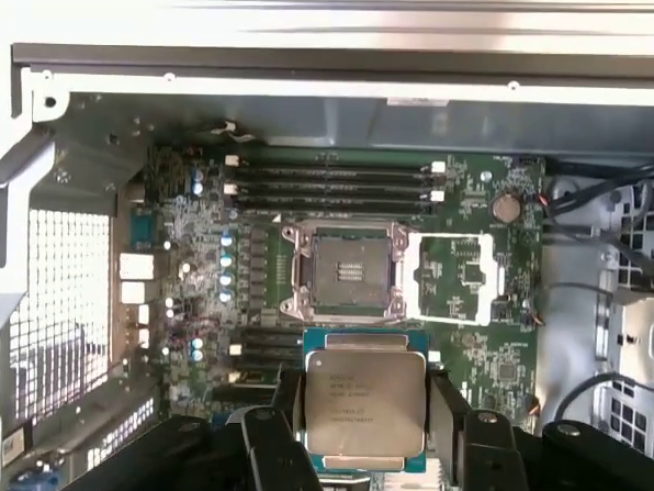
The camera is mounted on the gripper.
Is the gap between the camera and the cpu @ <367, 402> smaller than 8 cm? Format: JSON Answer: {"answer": false}
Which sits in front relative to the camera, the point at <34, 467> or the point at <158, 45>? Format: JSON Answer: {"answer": "point at <158, 45>"}
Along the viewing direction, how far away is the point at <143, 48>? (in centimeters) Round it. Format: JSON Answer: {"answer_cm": 18}
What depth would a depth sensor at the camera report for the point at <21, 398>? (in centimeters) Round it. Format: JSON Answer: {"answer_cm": 21}
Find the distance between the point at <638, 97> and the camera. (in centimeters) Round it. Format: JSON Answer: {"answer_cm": 17}
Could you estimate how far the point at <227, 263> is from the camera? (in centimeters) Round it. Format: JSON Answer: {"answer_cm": 32}
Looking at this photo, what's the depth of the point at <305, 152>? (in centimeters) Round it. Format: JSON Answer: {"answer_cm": 32}
